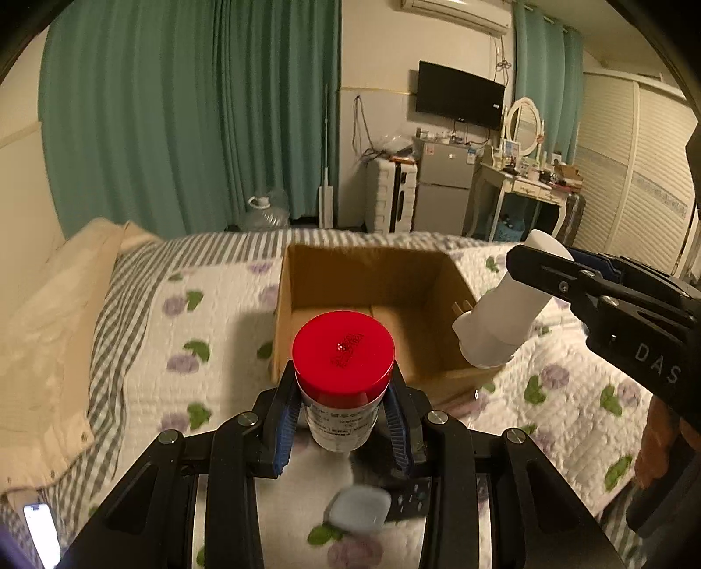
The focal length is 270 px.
From the viewpoint of this photo, pixel (336, 106) is 1.64 metres away.
From the viewpoint of this photo, pixel (227, 205) is 2.01 metres away.
From pixel (480, 117) to pixel (336, 106) it is 1.12 metres.
